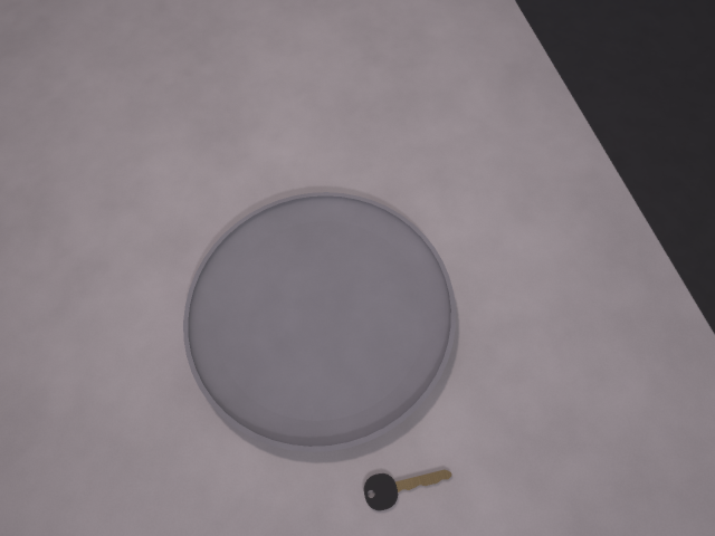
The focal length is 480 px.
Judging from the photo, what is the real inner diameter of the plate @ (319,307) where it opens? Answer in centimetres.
16.6 centimeters.
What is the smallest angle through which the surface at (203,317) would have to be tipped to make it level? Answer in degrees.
21 deg.
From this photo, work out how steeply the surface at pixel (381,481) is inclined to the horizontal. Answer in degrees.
0 deg.
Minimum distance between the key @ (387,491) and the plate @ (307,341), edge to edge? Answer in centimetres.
1.9 centimeters.
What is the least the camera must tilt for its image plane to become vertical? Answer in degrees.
66 deg.
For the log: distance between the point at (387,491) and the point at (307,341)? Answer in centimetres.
9.9 centimeters.
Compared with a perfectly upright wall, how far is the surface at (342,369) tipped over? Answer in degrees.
90 deg.
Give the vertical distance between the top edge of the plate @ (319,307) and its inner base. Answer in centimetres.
1.0 centimeters.
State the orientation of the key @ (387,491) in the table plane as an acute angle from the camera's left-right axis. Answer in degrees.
13 deg.
